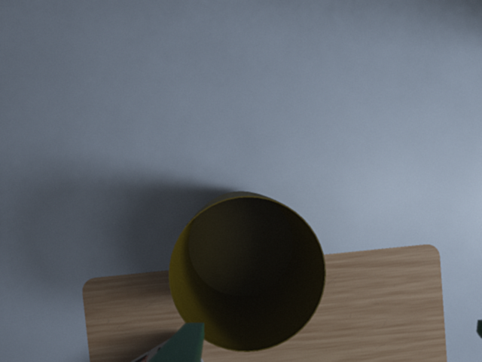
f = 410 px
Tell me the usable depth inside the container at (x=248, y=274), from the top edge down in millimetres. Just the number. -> 128
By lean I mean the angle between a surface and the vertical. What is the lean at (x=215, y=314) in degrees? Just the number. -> 2
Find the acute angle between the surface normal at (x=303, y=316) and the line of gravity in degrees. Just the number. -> 89
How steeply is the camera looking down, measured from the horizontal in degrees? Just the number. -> 86
